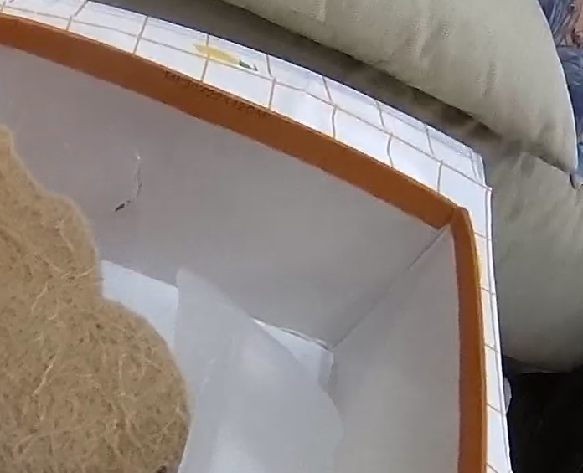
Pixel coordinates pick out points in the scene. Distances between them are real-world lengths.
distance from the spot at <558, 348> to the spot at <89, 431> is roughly 73.2 cm
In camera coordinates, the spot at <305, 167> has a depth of 24.0 cm.
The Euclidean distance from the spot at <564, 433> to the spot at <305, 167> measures 59.6 cm.
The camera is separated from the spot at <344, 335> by 30.3 cm.
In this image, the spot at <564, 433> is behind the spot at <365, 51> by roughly 17.0 cm.
